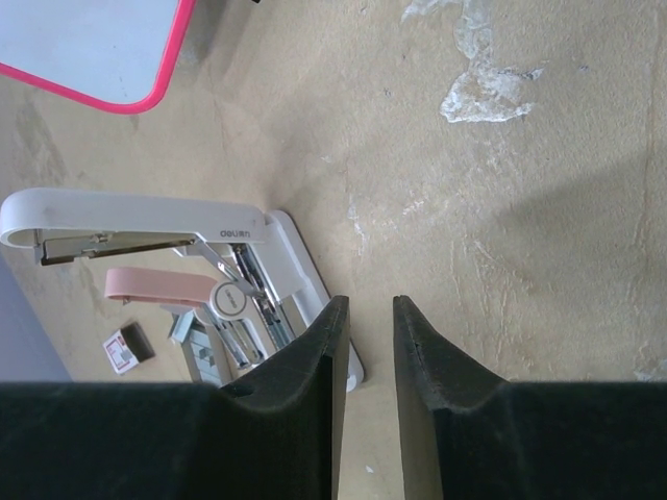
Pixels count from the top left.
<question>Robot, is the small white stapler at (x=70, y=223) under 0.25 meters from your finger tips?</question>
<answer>Yes.</answer>
